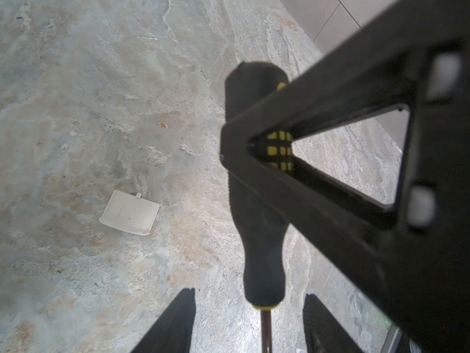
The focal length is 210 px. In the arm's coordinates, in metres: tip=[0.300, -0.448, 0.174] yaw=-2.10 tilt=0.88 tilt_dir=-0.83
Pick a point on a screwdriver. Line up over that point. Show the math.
Screwdriver: pixel (256, 78)
Where the gripper would land: (247, 300)
Gap right in the image ≈ -0.010 m (as if seen from straight overhead; perspective puts the point's pixel right of the landing spot)
Gap up in the image ≈ 0.077 m
Image right, in the arm's axes = (cos(yaw), sin(yaw)) = (cos(-2.10), sin(-2.10)) = (-0.505, -0.863)
Image up, in the arm's axes = (-sin(yaw), cos(yaw)) = (0.863, -0.505)
Move = gap right × image right + gap up × image up = -0.010 × (-0.505, -0.863) + 0.077 × (0.863, -0.505) = (0.072, -0.030) m
Goal = tip + move = (0.300, -0.448) + (0.072, -0.030) = (0.372, -0.478) m
Distance to move = √(0.072² + (-0.030)²) = 0.078 m
Already lined up (within 0.02 m)? 0.078 ≥ 0.02, so no
